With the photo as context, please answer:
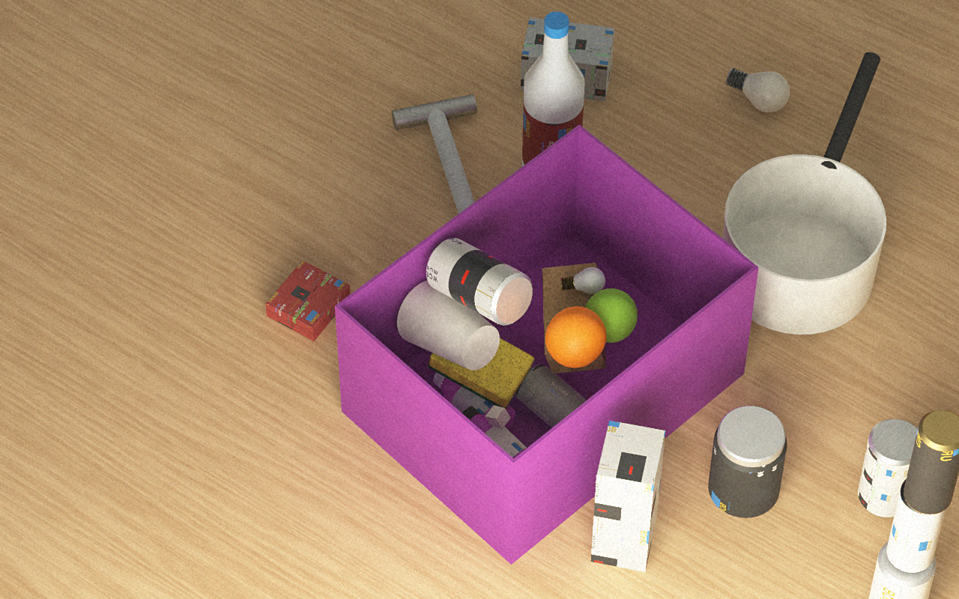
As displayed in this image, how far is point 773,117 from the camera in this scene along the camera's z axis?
12.388ft

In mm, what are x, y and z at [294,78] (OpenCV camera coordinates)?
(-247, -296, 3814)

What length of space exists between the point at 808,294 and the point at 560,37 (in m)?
0.437

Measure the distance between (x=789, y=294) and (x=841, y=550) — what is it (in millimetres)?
330

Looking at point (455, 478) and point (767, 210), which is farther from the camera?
point (767, 210)

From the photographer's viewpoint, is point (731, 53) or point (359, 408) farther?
point (731, 53)

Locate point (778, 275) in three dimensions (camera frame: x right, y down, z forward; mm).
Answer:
(364, -29, 3478)

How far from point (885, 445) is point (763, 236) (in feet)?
1.406

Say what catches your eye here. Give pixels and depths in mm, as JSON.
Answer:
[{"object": "box", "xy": [627, 496], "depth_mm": 3238}]

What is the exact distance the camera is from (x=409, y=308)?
3402mm

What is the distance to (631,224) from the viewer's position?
352.0cm

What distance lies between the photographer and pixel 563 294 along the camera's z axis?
3450mm

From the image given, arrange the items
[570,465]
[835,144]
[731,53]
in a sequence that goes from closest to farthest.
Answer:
[570,465], [835,144], [731,53]

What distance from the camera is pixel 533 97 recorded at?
3.551 metres

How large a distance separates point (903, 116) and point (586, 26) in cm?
43.6

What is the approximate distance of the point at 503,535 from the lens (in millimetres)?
3335

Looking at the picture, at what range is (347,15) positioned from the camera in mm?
3881

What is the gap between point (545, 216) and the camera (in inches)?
140.20
